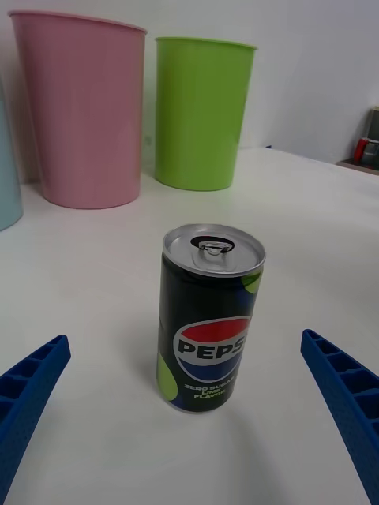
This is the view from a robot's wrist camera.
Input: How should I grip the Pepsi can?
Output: Grip it gently around the sides and keep it level, so it doesn't dent or spill.
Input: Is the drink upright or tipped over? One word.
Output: Upright
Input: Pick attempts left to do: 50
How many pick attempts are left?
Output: 50 pick attempts
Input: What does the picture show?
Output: A dark Pepsi can stands on a white surface between two blue gripper fingers, with pink, green and light blue containers behind it.
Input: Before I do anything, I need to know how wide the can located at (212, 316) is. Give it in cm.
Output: 4.9
